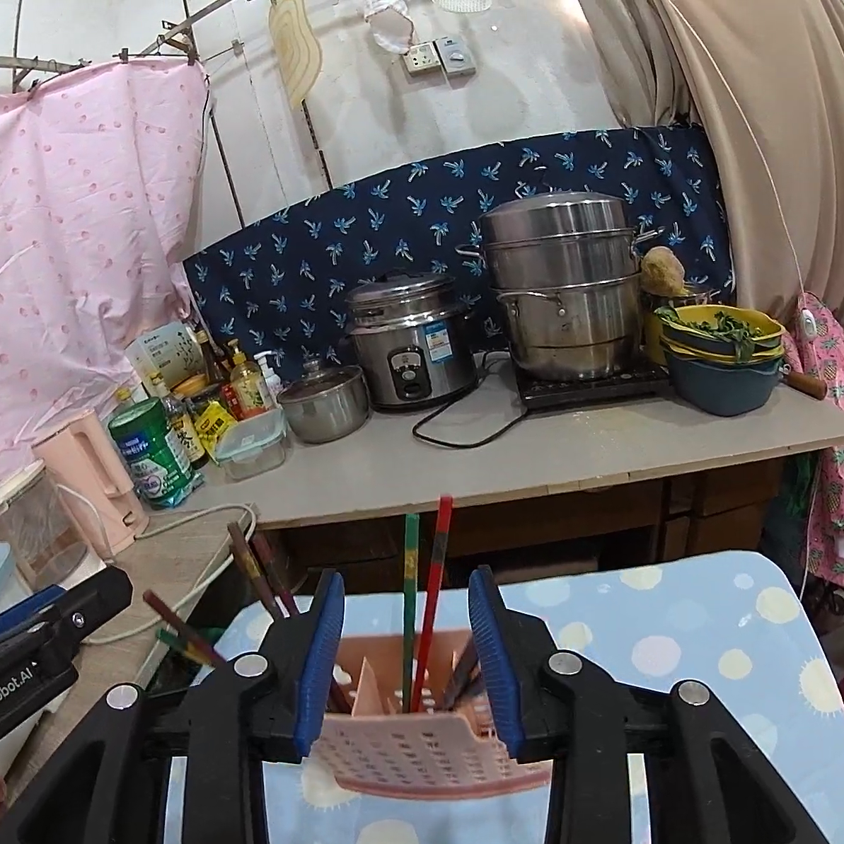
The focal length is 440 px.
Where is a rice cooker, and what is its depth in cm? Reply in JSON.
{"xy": [408, 319], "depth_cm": 79.4}
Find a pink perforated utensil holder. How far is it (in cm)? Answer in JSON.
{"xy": [380, 750], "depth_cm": 24.3}
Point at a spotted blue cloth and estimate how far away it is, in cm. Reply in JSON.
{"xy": [719, 619], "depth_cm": 33.2}
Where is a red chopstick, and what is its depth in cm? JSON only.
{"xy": [443, 501], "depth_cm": 25.0}
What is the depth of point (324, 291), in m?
1.064
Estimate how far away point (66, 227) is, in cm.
65.6
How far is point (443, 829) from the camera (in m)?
0.253
